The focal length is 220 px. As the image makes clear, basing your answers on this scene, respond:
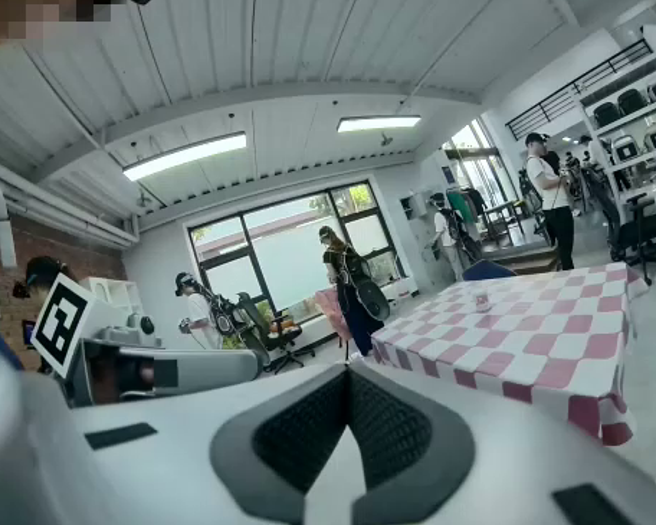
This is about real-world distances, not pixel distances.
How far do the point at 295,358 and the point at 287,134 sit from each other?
9.994ft

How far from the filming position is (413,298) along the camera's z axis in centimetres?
385.8

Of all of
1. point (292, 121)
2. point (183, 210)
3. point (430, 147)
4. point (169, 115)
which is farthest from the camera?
point (430, 147)

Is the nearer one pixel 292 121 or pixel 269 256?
pixel 292 121

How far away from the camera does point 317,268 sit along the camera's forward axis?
3.97m

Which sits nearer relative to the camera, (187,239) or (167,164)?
(167,164)

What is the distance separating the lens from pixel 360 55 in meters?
1.59

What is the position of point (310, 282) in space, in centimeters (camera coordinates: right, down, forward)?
(-32.7, 36.3, 390.7)

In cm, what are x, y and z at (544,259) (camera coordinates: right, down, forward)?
(319.6, -2.5, 232.8)

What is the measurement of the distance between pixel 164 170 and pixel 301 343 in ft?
10.18

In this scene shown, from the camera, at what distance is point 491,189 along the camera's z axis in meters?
4.79

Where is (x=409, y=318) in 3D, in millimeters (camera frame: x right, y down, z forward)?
(354, 249, 896)

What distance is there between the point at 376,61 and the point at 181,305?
4.13 metres

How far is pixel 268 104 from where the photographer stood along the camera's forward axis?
5.715 feet

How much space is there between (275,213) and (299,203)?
1.640 feet

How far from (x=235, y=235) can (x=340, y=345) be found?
8.352 ft

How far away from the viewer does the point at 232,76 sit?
1.46 metres

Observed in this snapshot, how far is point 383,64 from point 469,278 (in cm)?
230.3

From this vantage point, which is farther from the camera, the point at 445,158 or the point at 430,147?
the point at 445,158

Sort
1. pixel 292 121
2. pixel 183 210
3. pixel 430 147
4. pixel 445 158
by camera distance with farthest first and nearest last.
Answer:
pixel 445 158
pixel 430 147
pixel 183 210
pixel 292 121

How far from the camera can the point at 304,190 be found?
153.34 inches

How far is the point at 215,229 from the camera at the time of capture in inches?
141.33

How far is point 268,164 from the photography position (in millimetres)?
3159
